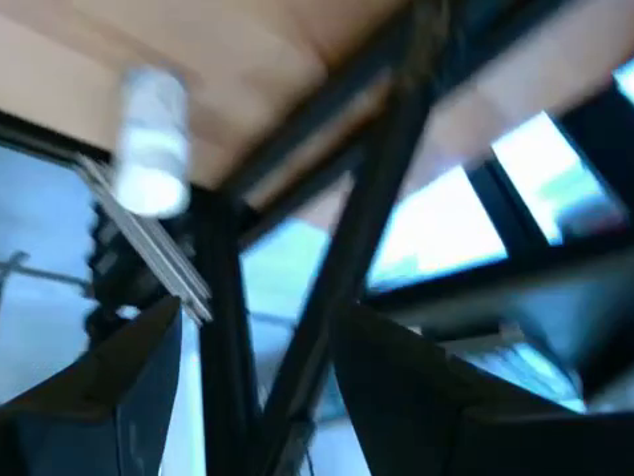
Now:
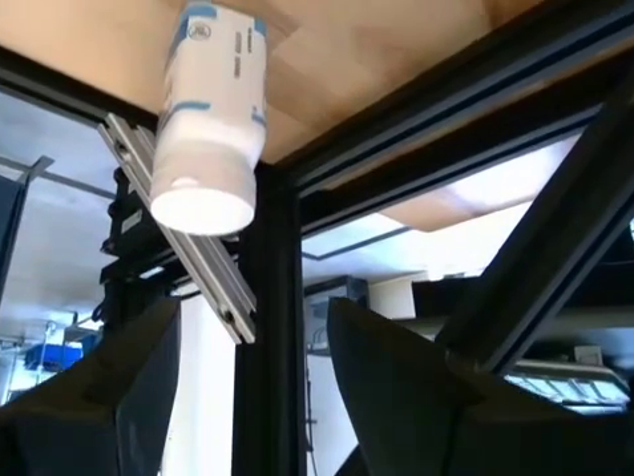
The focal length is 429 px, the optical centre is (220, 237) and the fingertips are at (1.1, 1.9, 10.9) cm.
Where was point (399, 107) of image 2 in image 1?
[282, 127]
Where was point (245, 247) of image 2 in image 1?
[199, 259]
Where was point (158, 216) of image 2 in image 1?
[124, 203]
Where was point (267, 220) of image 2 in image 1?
[211, 233]
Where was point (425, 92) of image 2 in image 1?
[296, 114]
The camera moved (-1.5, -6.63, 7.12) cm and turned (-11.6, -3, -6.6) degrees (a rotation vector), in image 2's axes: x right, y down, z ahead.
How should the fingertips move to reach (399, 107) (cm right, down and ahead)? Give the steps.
Same point in image 1: (282, 127)
Lens distortion: small
With the camera's turn undone = (282, 127) rotated by (11.6, 3, 6.6) degrees = (329, 37)
Shift in x = 329 - 399 = -70 px
Pixels from centre = 329 - 220 = 109 px
Depth = (focal length * move right - pixels from centre * move ahead) / shift = (429 * (-1.5) - 109 * 7.12) / (-70) = (-643.5 - 776.08) / (-70) = -1419.58 / (-70) = 20.3 cm
Right of the camera = (x - centre x) * depth / focal length = (399 - 220) * 20.3 / 429 = 8.5 cm
Down from the camera = (y - centre y) * depth / focal length = (107 - 237) * 20.3 / 429 = -6.2 cm
Offset = (right, down, depth) - fingertips = (8.5, -6.2, 20.3) - (1.1, 1.9, 10.9) = (7.4, -8.1, 9.4) cm
Would the fingertips close on that exact spot? no
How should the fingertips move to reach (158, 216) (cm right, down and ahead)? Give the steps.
Same point in image 1: (124, 203)
Lens distortion: small
With the camera's turn undone = (124, 203) rotated by (11.6, 3, 6.6) degrees = (154, 104)
Shift in y = 104 - 216 = -112 px
Pixels from centre = 104 - 237 = -133 px
Depth = (focal length * move down - pixels from centre * move ahead) / shift = (429 * (-6.63) - (-133) * 7.12) / (-112) = (-2844.27 - (-946.96)) / (-112) = -1897.31 / (-112) = 16.9 cm
Right of the camera = (x - centre x) * depth / focal length = (158 - 220) * 16.9 / 429 = -2.4 cm
Down from the camera = (y - centre y) * depth / focal length = (216 - 237) * 16.9 / 429 = -0.8 cm
Offset = (right, down, depth) - fingertips = (-2.4, -0.8, 16.9) - (1.1, 1.9, 10.9) = (-3.5, -2.7, 6.0) cm
Would the fingertips close on that exact spot? no
